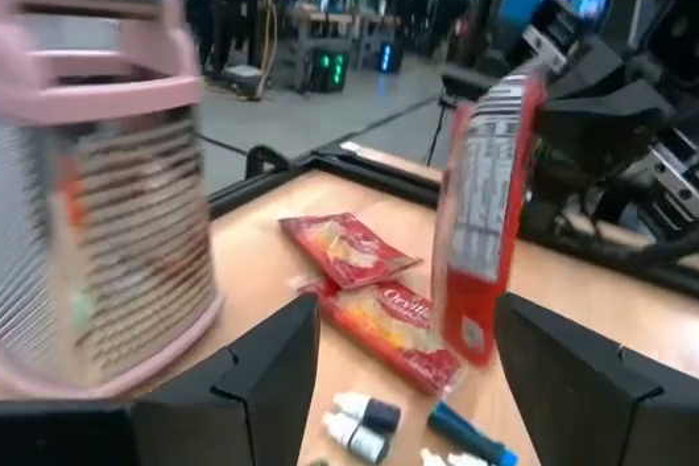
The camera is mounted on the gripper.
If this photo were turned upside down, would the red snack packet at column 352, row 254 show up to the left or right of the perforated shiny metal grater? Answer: left
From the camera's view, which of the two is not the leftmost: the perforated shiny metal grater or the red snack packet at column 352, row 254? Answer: the red snack packet
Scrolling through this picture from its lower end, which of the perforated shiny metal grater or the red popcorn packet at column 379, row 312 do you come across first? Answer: the red popcorn packet
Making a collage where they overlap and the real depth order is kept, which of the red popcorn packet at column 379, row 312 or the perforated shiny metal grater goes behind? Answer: the red popcorn packet
